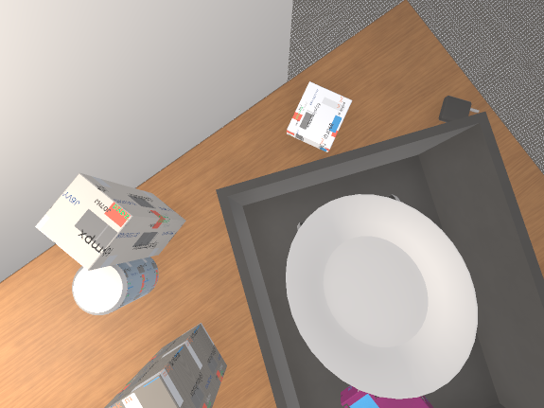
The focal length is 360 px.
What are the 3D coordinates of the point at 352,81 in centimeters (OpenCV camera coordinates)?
(12.6, -19.1, 56.1)

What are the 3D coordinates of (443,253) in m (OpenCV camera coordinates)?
(0.203, 0.058, 0.427)

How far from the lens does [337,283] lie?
1.315ft

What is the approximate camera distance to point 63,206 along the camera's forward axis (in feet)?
1.136

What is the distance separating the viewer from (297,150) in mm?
555

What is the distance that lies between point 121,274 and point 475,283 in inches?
18.13

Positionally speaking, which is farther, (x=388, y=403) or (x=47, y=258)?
(x=47, y=258)

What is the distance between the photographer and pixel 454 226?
503 mm

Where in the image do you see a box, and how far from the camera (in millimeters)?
(171, 386), 355 millimeters

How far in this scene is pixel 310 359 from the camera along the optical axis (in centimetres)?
53.1

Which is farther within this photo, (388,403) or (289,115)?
(289,115)

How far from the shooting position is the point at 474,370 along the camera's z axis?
0.527 metres

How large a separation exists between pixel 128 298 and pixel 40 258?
0.210 m

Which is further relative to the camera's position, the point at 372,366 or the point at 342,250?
the point at 342,250

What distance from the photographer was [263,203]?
21.56 inches

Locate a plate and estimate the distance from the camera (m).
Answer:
(381, 296), 0.404 m

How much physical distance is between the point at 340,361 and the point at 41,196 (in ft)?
3.360

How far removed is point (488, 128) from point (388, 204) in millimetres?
133

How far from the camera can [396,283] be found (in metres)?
0.414

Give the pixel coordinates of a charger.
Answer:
(455, 109)
